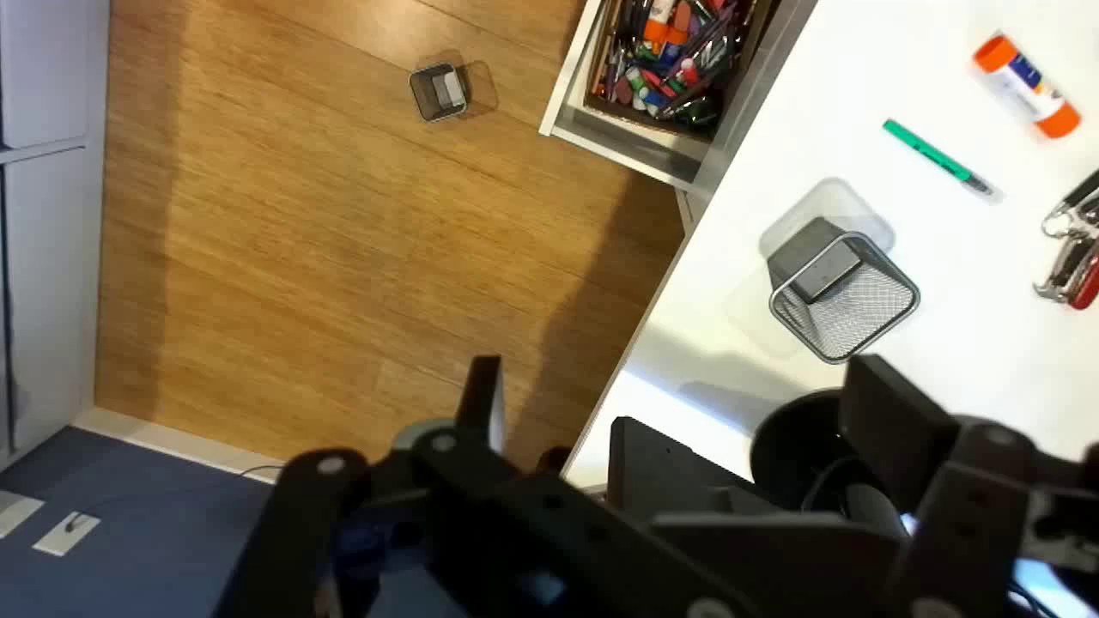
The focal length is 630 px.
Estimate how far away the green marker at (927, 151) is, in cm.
61.1
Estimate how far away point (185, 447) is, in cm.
177.1
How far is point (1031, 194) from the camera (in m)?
0.59
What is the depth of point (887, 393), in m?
0.14
